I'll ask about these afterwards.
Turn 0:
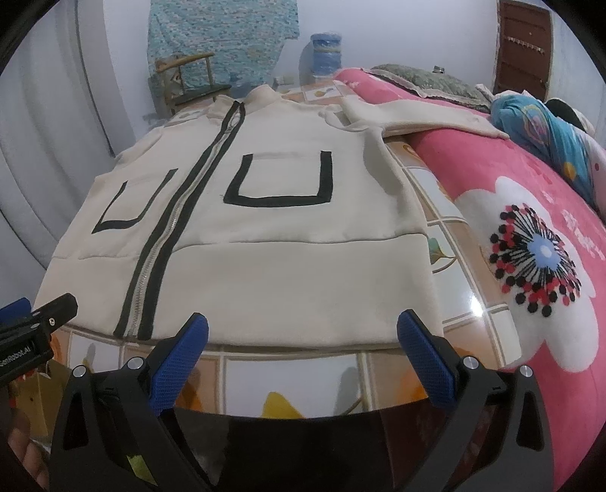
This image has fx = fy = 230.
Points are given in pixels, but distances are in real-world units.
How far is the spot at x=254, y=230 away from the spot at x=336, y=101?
Roughly 449 mm
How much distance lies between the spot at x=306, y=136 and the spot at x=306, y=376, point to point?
Roughly 341 mm
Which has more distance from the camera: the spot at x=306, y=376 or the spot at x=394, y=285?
The spot at x=394, y=285
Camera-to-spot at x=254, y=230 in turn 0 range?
Roughly 212 mm
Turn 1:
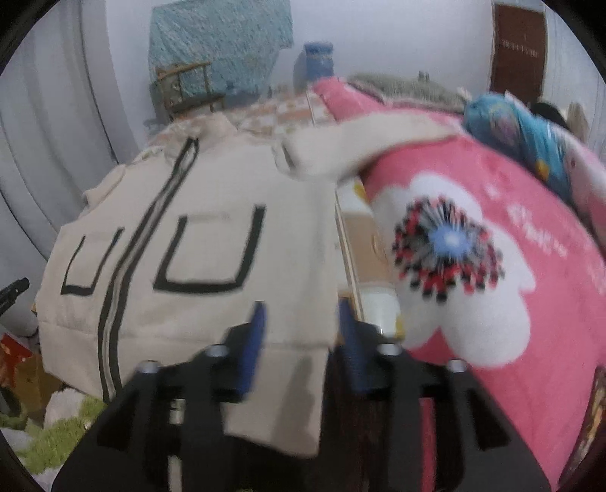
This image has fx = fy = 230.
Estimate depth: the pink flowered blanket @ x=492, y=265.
Roughly 167 mm
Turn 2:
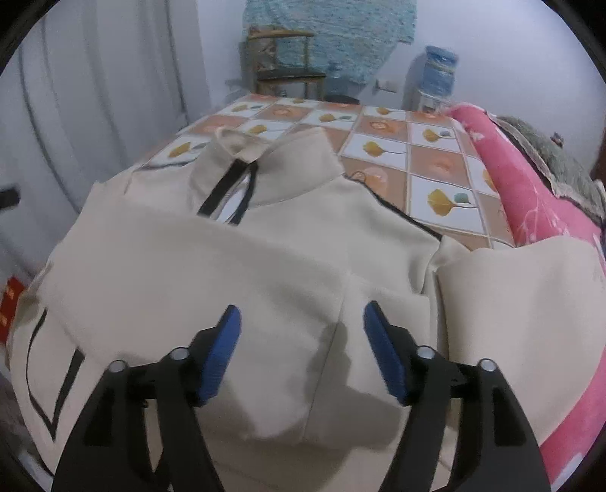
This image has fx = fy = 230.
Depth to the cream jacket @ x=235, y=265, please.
Roughly 186 mm
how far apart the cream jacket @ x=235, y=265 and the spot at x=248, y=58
Roughly 2049 mm
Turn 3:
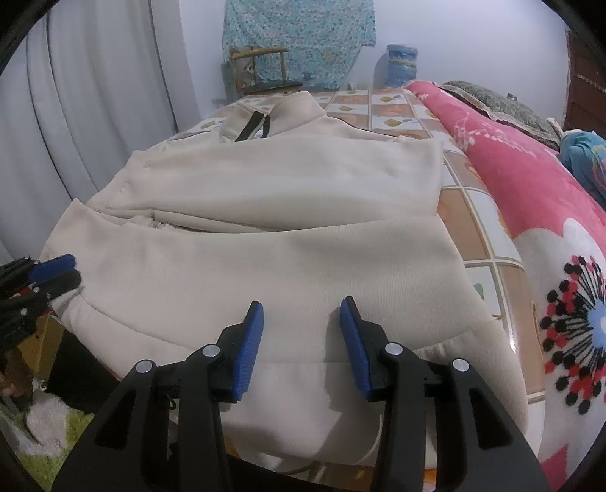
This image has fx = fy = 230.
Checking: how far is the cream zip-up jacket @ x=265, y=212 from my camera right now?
Roughly 163 mm
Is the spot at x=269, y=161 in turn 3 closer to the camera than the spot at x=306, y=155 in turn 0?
Yep
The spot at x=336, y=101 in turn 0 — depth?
Roughly 477 mm
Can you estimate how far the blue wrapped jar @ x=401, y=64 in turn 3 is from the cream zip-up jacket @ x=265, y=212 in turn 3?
Roughly 1970 mm
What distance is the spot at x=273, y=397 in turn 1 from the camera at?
Roughly 147 mm
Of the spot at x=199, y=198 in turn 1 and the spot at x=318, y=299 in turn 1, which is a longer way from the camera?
The spot at x=199, y=198 in turn 1
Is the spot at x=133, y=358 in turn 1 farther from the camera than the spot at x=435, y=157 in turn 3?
Nope
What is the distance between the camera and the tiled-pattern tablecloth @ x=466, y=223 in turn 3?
Roughly 156 mm
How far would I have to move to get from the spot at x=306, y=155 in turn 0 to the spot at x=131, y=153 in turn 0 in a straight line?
Roughly 422 mm
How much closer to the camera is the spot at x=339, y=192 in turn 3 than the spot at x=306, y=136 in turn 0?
182 mm
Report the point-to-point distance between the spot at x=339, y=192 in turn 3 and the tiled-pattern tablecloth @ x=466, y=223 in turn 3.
Roughly 111 mm
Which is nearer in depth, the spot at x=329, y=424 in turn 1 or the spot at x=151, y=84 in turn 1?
The spot at x=329, y=424 in turn 1
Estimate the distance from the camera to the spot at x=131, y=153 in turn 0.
Roughly 401 mm
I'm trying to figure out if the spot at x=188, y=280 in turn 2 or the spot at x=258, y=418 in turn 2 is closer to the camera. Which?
The spot at x=258, y=418 in turn 2
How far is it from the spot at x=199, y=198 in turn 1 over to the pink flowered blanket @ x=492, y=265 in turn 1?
Roughly 382 mm
